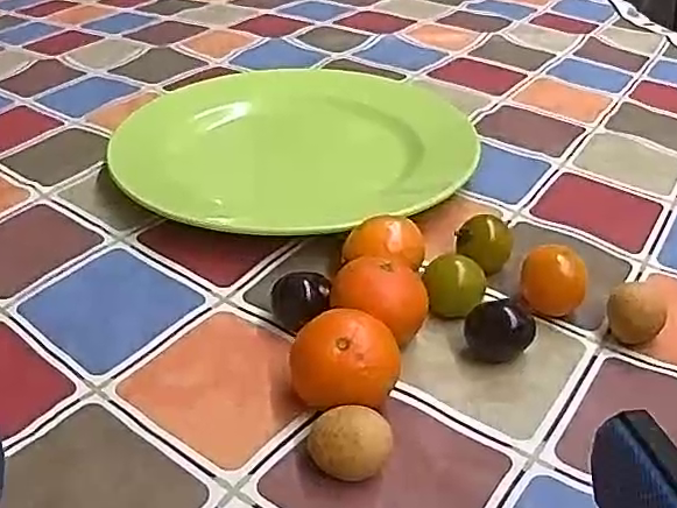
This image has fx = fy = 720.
<question>I need the width of the round tan-brown fruit at pixel x=347, y=442.</question>
<answer>2.7 centimetres</answer>
<question>need distance the green plate at pixel x=249, y=153 to the round tan-brown fruit at pixel x=347, y=442</question>
<answer>24.9 centimetres</answer>
